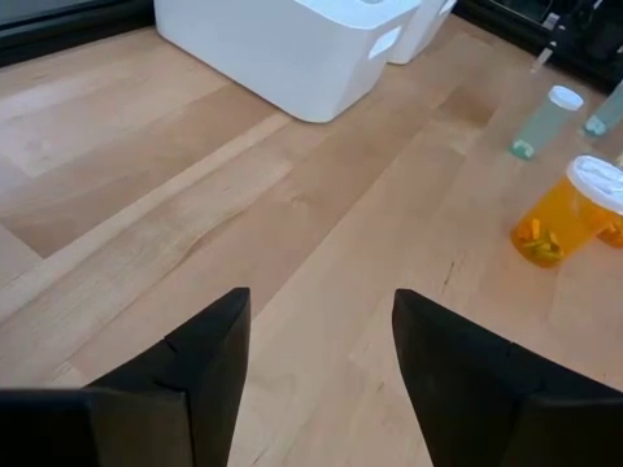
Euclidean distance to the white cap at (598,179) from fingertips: 23.1 cm.
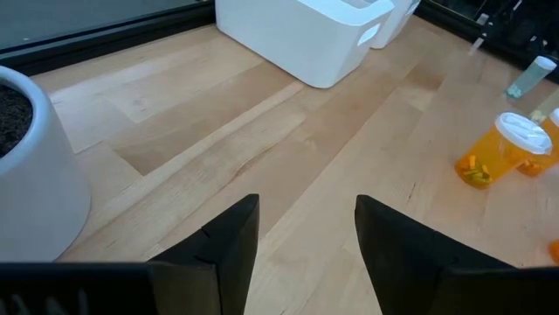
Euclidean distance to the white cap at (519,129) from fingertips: 23.9 cm.
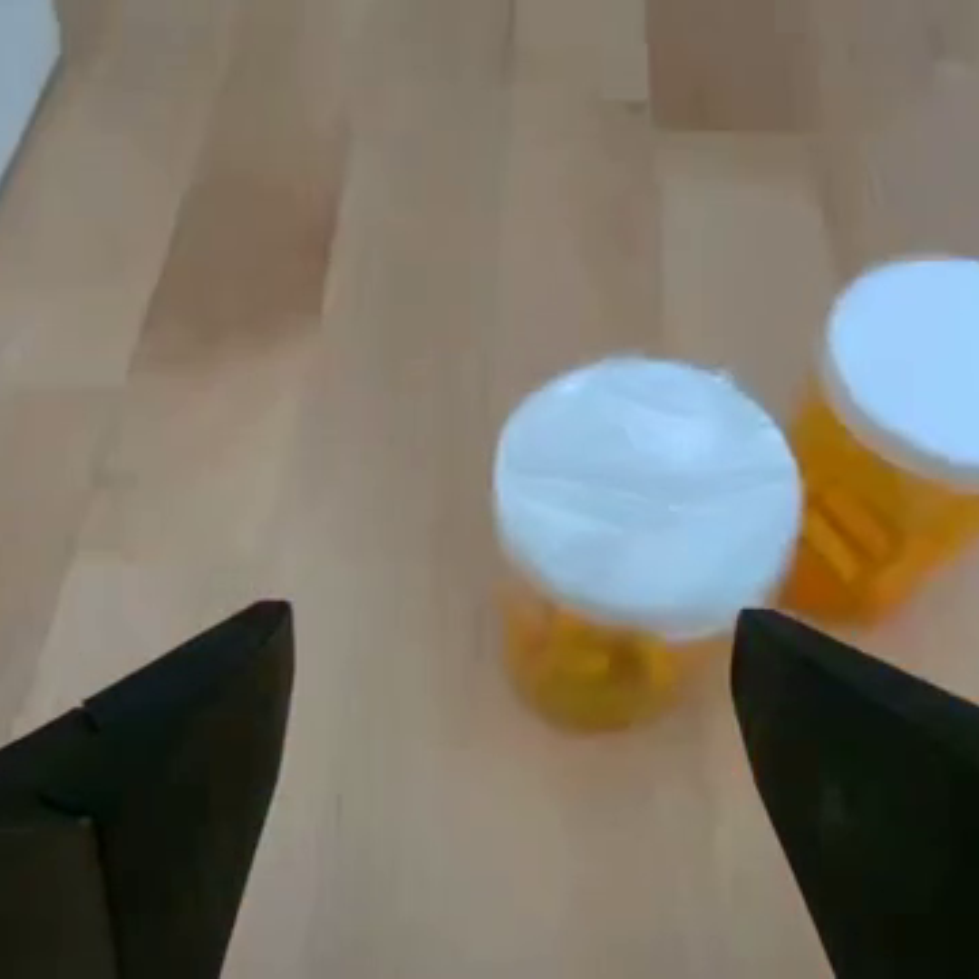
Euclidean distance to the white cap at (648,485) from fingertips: 3.1 cm.
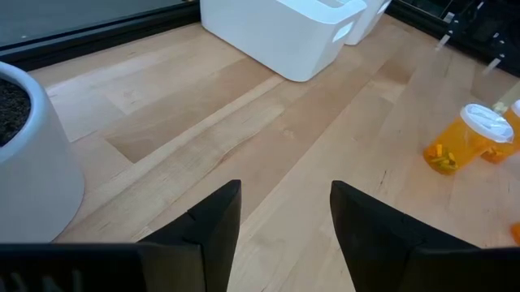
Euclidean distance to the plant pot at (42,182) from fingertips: 12.1 cm.
